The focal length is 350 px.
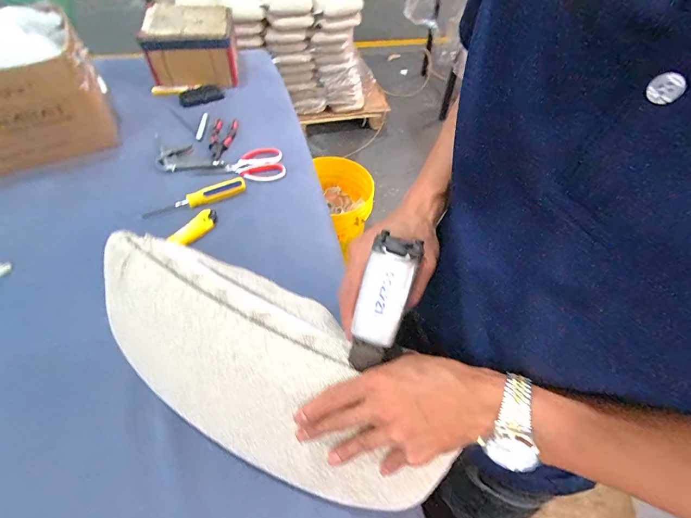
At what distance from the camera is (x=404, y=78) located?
8.196 ft

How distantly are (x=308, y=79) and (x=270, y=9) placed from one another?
1.192 feet

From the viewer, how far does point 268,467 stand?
15.75 inches

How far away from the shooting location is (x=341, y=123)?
208.0cm

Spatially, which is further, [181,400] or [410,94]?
[410,94]

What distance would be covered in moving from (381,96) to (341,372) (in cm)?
223.5

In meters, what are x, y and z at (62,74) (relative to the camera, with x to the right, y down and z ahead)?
(-0.498, -0.326, 0.612)

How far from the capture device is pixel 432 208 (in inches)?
13.63

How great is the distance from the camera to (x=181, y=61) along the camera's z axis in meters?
0.881

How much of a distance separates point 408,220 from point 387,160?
1797mm

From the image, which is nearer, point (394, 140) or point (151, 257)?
point (151, 257)

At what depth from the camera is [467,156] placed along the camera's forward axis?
0.963 ft

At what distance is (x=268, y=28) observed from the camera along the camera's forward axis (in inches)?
62.73

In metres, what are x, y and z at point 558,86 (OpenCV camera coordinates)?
(0.168, -0.136, 0.274)

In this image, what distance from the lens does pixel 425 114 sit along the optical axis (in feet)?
7.433

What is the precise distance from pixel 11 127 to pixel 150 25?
0.370m

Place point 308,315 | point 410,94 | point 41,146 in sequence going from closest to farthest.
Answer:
point 308,315, point 41,146, point 410,94

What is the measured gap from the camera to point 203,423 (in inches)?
16.50

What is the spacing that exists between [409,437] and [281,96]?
1.131 meters

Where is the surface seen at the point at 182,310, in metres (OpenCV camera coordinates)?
(-0.168, 0.053, 0.358)

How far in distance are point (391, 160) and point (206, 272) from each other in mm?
1809

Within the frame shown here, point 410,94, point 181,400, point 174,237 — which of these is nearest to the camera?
point 181,400

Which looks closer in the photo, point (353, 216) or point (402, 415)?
point (402, 415)
